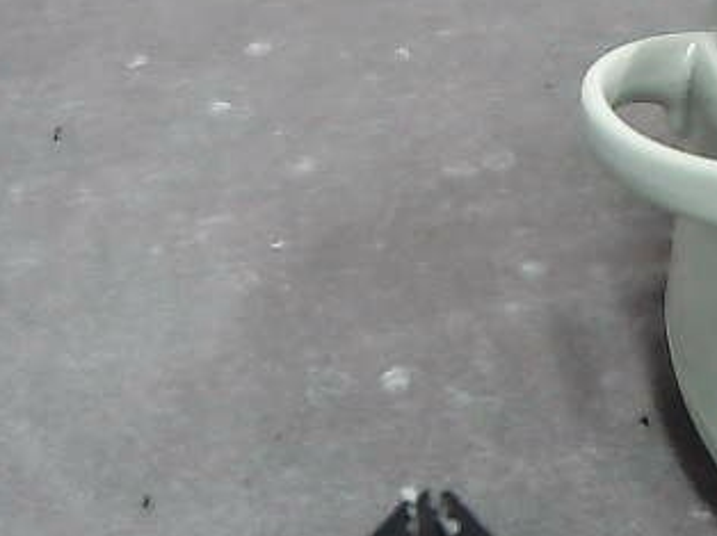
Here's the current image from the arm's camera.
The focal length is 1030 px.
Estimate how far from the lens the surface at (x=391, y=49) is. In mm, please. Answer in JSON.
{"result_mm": 552}

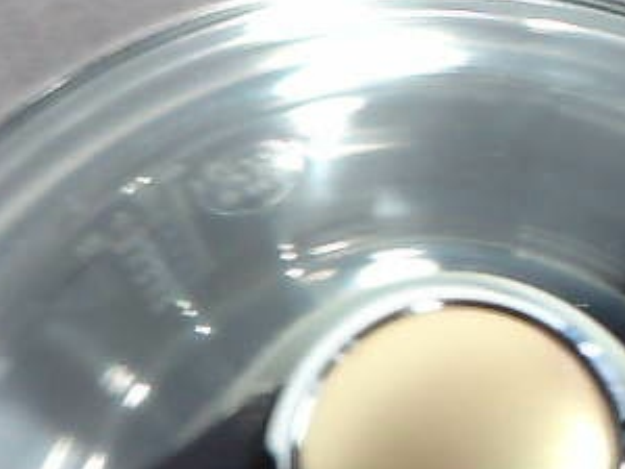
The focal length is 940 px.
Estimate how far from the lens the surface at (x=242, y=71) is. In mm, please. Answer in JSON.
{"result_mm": 213}

